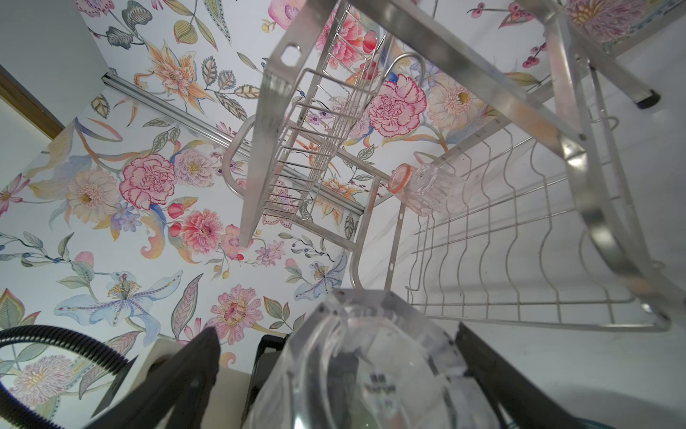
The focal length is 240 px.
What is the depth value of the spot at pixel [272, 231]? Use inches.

I'd say 33.0 inches.

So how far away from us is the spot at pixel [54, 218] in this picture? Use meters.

About 0.635 meters from the camera.

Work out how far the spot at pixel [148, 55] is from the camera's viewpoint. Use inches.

It's about 25.9 inches away.

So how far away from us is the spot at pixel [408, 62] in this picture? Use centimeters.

Somewhere near 45.8 centimeters.

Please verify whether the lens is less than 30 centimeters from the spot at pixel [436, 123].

no

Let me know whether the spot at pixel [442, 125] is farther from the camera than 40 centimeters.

yes

